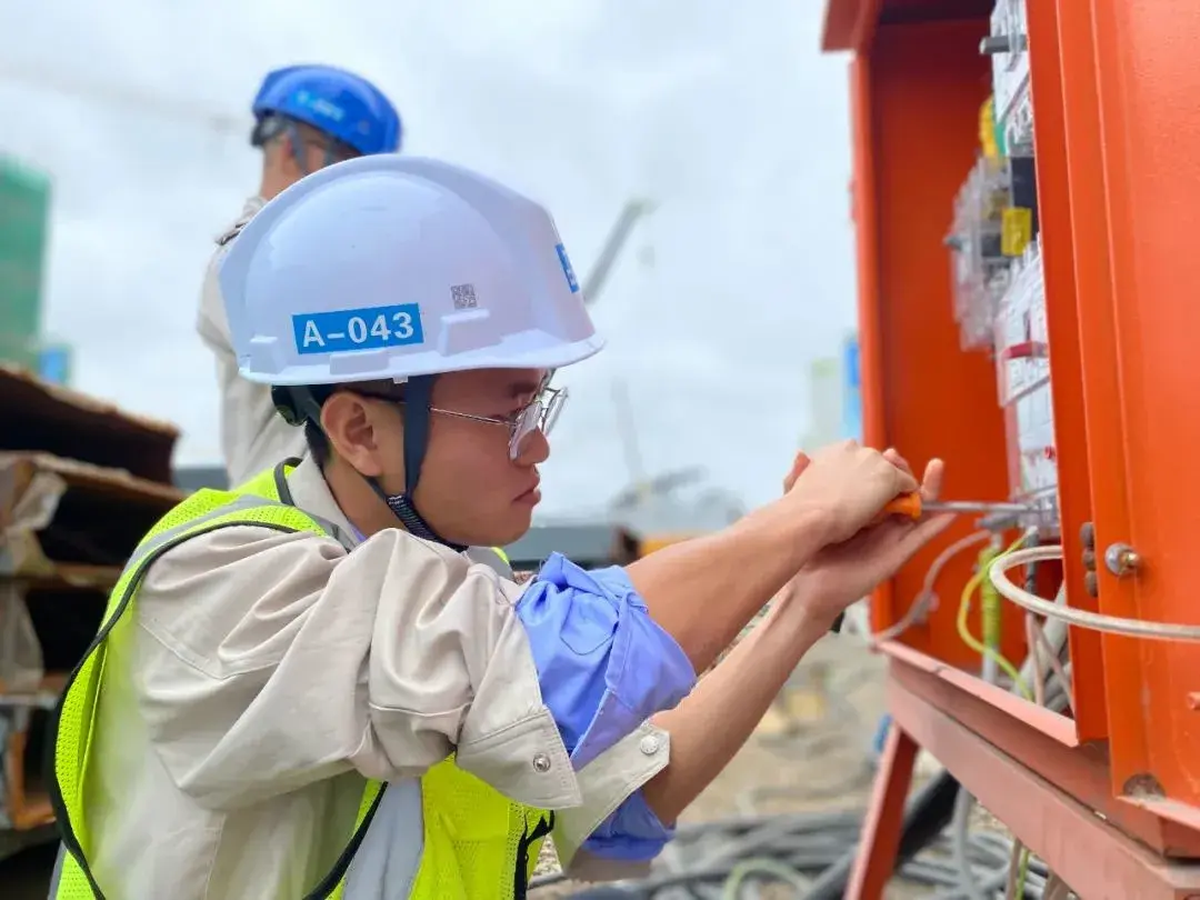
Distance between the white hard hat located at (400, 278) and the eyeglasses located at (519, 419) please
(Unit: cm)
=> The white hard hat located at (400, 278) and the eyeglasses located at (519, 419) are 14.9cm apart.
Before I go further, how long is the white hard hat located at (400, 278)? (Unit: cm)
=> Based on the photo, the length of the white hard hat located at (400, 278) is estimated at 28.5cm.
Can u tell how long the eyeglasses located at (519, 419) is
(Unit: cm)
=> The longest measurement of the eyeglasses located at (519, 419) is around 15.6cm.
